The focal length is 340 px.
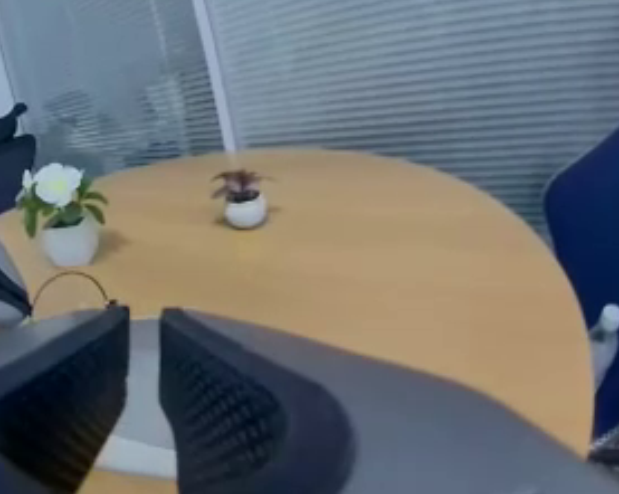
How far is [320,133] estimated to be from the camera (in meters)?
0.840

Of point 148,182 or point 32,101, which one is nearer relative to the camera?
point 148,182

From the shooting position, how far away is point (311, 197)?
0.579 meters

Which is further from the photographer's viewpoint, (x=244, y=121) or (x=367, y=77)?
(x=244, y=121)

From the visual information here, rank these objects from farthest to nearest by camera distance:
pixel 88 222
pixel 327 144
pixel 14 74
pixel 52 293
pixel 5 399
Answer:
pixel 14 74
pixel 327 144
pixel 88 222
pixel 52 293
pixel 5 399

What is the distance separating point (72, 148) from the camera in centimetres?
107.0

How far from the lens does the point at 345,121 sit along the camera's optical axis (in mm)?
815

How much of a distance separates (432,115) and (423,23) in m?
0.199

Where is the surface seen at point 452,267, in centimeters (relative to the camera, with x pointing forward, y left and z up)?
(39.7, -15.4, -2.5)

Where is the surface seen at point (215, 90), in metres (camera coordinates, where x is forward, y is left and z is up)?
(0.799, 0.223, 0.403)

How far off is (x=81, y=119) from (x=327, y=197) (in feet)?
3.311

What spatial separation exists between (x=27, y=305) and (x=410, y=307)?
0.318 m

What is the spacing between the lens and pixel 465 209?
49.8 centimetres

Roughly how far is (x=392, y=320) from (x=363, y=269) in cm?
8.3

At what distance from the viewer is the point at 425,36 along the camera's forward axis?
67.9cm

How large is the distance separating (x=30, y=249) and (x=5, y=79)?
4.040 ft

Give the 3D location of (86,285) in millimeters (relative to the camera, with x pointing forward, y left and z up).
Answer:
(377, 273, -65)

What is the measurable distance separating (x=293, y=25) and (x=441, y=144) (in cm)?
43.7

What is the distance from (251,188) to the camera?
0.467m

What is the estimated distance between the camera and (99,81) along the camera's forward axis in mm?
879

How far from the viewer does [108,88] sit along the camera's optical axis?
34.90 inches

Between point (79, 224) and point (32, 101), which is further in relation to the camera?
point (32, 101)

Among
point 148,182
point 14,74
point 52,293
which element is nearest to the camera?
point 52,293
